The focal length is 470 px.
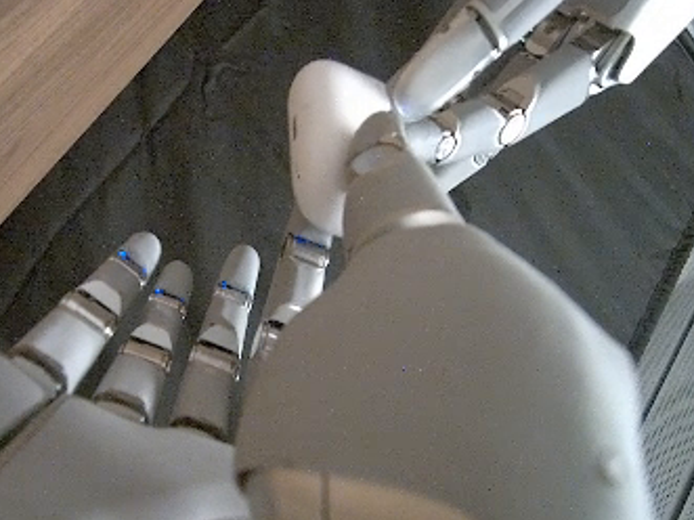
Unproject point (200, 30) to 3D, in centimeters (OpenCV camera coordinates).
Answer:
(-19.7, -27.9, 62.5)

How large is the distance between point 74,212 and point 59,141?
0.074 m

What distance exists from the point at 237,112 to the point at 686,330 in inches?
79.13

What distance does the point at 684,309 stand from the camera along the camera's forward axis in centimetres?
212.7

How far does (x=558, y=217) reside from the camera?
0.896 metres

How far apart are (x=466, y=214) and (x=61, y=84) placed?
1.942 ft

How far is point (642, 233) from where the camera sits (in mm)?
989

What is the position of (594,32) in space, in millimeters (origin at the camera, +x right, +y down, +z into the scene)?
(90, -78, 219)

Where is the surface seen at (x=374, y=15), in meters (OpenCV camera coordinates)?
(0.029, -0.333, 0.775)

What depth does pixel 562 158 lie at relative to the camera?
926mm

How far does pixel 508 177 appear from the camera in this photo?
2.803ft

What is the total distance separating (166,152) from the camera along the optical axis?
1.865 feet

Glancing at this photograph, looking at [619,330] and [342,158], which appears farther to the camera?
[619,330]

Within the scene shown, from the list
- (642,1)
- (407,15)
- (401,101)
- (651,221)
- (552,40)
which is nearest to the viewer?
(401,101)

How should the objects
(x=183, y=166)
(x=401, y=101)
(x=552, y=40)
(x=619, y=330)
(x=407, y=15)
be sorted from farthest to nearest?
(x=619, y=330) > (x=407, y=15) > (x=183, y=166) > (x=552, y=40) > (x=401, y=101)

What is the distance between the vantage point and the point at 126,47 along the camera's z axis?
19.47 inches

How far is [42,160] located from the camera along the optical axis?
463mm

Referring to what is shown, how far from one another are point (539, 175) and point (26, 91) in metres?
0.778

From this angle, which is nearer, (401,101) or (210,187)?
(401,101)

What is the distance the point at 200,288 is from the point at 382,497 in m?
0.536

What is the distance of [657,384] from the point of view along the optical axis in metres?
1.947

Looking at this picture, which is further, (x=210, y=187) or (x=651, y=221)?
(x=651, y=221)

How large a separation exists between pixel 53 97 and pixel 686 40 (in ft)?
3.913
